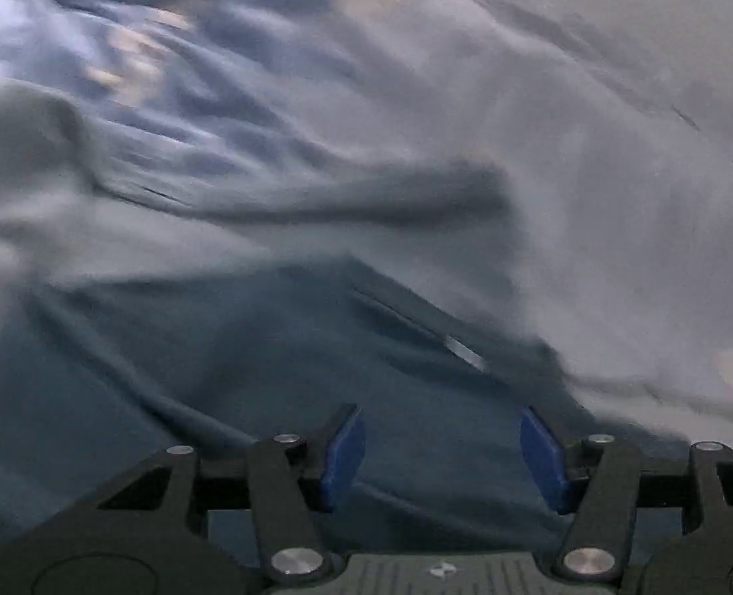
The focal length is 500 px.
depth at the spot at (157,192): 34cm
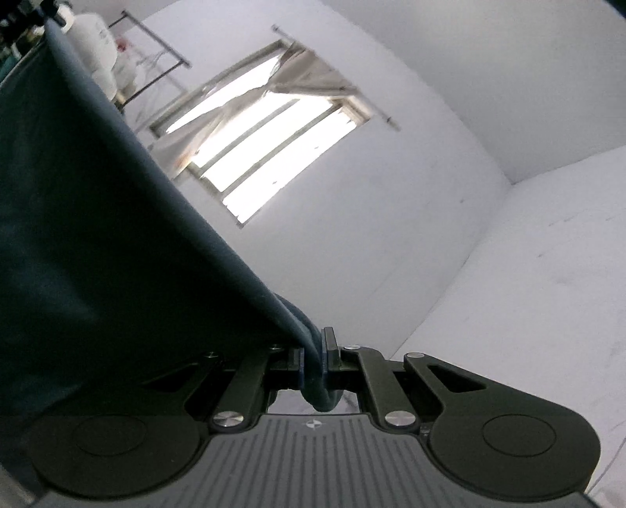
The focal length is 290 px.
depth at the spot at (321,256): 163cm
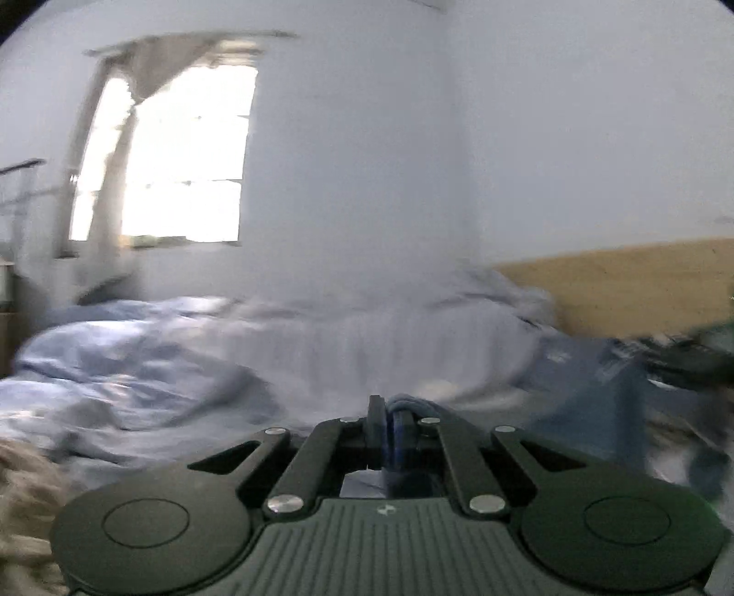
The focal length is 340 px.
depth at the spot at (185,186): 130cm
